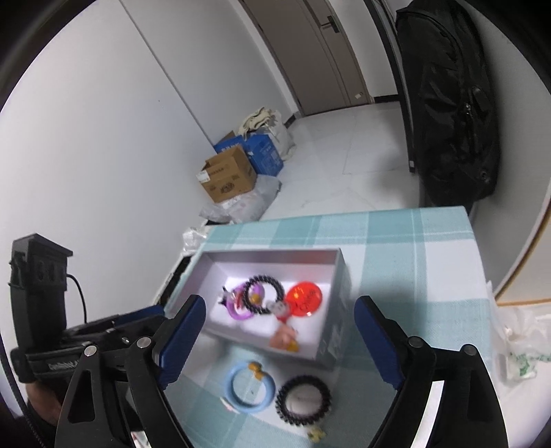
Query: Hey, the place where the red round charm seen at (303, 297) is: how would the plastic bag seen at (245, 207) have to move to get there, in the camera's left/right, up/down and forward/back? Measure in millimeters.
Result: 203 millimetres to the right, 223 millimetres down, 837 millimetres back
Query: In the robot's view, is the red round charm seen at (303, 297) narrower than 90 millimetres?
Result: yep
